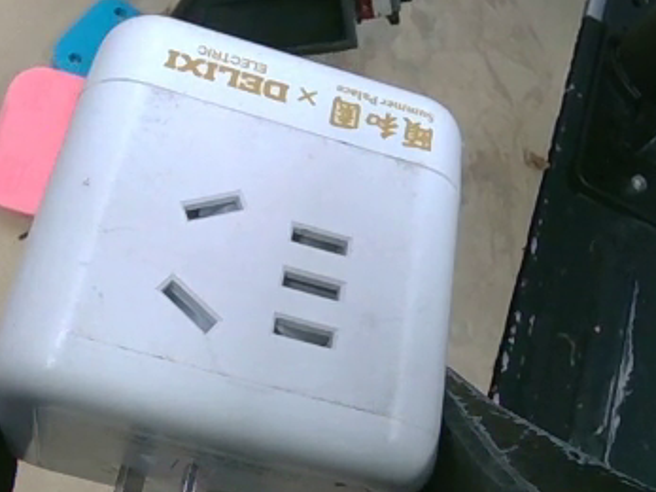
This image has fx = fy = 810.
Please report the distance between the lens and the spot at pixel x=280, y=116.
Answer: 0.110 metres
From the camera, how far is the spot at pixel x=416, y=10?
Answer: 0.476 metres
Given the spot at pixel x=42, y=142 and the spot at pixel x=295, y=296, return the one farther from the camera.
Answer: the spot at pixel x=42, y=142
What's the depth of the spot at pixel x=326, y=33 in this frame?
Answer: 0.294 metres
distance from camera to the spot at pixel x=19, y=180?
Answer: 0.331 metres
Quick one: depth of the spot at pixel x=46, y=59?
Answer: 0.377 metres
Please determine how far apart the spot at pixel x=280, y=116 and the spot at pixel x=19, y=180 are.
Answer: 0.253 metres
